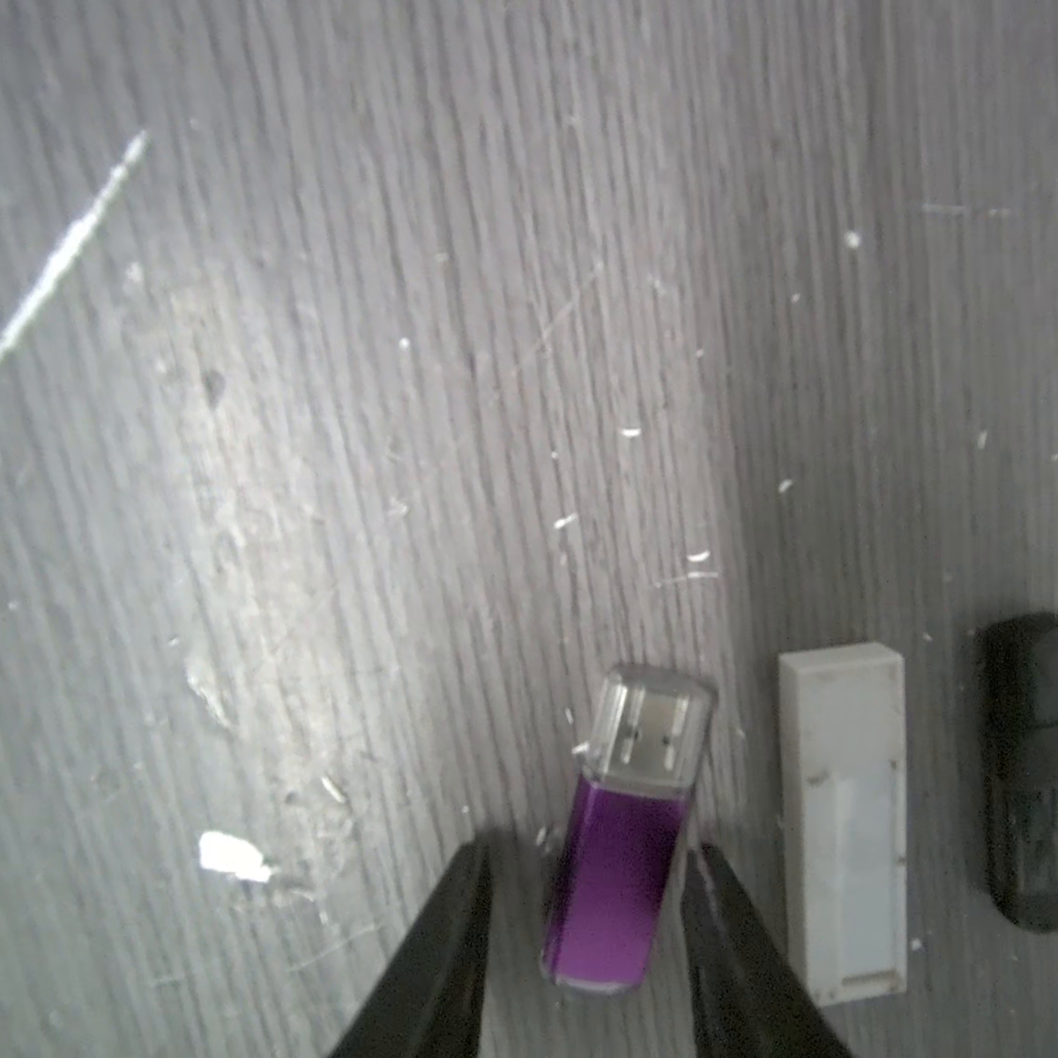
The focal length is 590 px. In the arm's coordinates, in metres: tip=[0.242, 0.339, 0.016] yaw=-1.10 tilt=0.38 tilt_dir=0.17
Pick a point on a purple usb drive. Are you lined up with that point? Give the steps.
Purple usb drive: pixel (613, 879)
Going straight down, the gripper lands at: (603, 872)
Offset right in the image ≈ 0.001 m
Offset up in the image ≈ 0.002 m
Image right, in the arm's axes = (cos(yaw), sin(yaw)) = (cos(-1.10), sin(-1.10)) = (0.454, -0.891)
Image up, in the arm's axes = (-sin(yaw), cos(yaw)) = (0.891, 0.454)
Move = offset right · image right + offset up · image up = 0.001 · (0.454, -0.891) + 0.002 · (0.891, 0.454) = (0.002, 0.000) m
New position = tip + move = (0.242, 0.339) + (0.002, 0.000) = (0.244, 0.339) m
Distance to move = √(0.002² + 0.000²) = 0.002 m
Lined up (within 0.02 m)? 0.002 < 0.02, so yes
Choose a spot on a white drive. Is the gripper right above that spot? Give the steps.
White drive: pixel (848, 823)
Going straight down, the gripper lands at: (603, 872)
Offset right in the image ≈ 0.038 m
Offset up in the image ≈ 0.009 m
Image right, in the arm's axes = (cos(yaw), sin(yaw)) = (cos(-1.10), sin(-1.10)) = (0.454, -0.891)
Image up, in the arm's axes = (-sin(yaw), cos(yaw)) = (0.891, 0.454)
Move = offset right · image right + offset up · image up = 0.038 · (0.454, -0.891) + 0.009 · (0.891, 0.454) = (0.025, -0.030) m
New position = tip + move = (0.242, 0.339) + (0.025, -0.030) = (0.267, 0.309) m
Distance to move = √(0.025² + (-0.030)²) = 0.039 m
Lined up (within 0.02 m)? 0.039 ≥ 0.02, so no
